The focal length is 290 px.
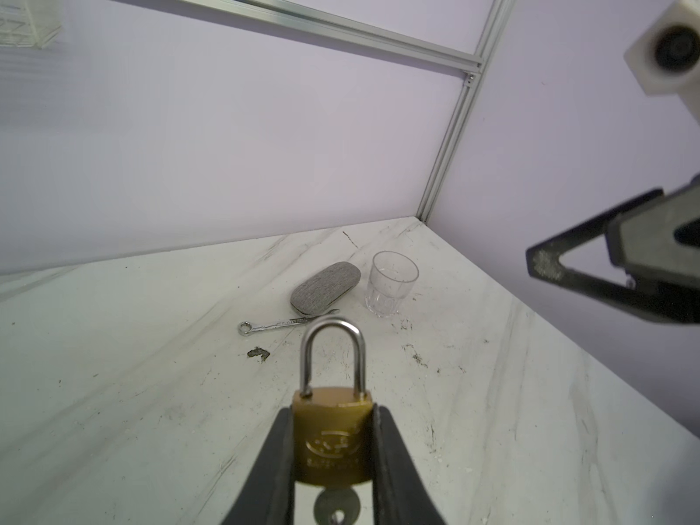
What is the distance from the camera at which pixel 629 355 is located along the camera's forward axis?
60.0 centimetres

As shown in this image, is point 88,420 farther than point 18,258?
No

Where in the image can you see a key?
(336, 506)

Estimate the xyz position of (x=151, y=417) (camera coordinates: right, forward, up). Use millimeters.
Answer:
(-232, 334, -168)

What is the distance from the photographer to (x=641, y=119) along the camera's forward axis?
0.539 meters

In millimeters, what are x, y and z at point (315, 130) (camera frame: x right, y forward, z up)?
(-74, 603, 254)

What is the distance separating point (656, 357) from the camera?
1.870 feet

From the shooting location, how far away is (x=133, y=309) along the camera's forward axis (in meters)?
0.436

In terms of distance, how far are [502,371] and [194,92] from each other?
2.177 ft

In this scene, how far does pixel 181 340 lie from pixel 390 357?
0.317 meters

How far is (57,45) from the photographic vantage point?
0.355 metres

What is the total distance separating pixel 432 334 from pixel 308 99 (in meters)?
0.473

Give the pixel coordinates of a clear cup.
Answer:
(391, 283)

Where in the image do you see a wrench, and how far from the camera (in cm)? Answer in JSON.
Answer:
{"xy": [281, 325], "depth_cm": 47.4}

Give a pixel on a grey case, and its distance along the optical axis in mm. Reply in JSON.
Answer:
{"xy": [325, 289], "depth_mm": 516}

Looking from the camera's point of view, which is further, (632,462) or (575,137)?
(575,137)

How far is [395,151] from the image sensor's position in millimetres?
754

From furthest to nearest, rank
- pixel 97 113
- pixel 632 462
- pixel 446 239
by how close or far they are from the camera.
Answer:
pixel 446 239 → pixel 632 462 → pixel 97 113

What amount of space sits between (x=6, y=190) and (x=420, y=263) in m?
0.744

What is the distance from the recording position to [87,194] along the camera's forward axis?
1.498 ft

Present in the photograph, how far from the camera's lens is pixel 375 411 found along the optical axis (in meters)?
0.090

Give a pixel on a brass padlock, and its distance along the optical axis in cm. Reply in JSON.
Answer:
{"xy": [334, 436], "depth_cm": 8.0}
